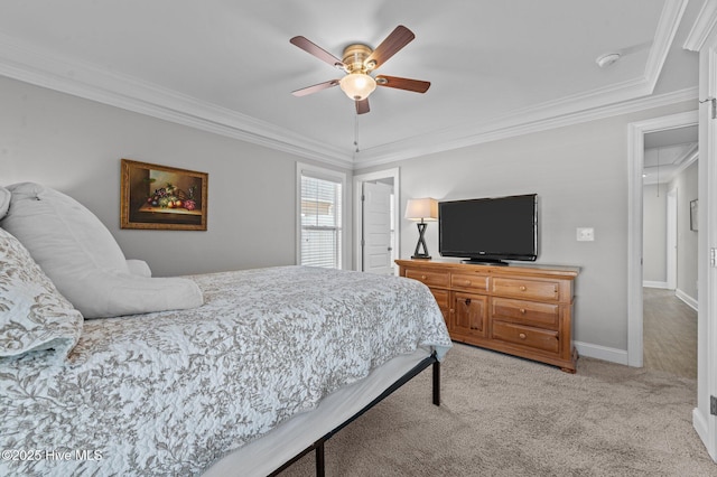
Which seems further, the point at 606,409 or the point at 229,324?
the point at 606,409

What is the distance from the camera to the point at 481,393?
2.40 m

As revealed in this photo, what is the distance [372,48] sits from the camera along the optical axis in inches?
88.1

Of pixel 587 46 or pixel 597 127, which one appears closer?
pixel 587 46

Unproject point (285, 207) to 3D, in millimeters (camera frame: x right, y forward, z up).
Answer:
(-975, 4141, 409)

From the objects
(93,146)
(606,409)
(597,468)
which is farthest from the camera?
(93,146)

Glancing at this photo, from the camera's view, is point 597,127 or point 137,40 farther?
point 597,127

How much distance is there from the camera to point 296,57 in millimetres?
2375

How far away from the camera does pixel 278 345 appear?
1.19 meters

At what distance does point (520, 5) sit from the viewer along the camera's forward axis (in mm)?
1839

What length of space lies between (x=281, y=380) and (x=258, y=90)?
267 centimetres

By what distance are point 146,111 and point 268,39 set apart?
156 centimetres

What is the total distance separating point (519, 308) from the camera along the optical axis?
3.05 m

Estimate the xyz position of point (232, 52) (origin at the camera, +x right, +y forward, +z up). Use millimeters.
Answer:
(-934, 2311, 1383)

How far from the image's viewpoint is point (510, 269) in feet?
10.2

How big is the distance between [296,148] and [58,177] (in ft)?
8.03

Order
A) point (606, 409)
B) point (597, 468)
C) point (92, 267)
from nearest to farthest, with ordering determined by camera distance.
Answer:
point (92, 267), point (597, 468), point (606, 409)

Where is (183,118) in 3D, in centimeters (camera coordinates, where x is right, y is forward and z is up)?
(-177, 315, 122)

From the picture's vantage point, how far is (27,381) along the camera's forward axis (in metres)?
0.71

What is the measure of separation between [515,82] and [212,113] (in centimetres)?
298

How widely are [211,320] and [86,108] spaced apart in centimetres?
267

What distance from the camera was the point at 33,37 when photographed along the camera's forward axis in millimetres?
2145

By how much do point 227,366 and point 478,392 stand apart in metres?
2.09
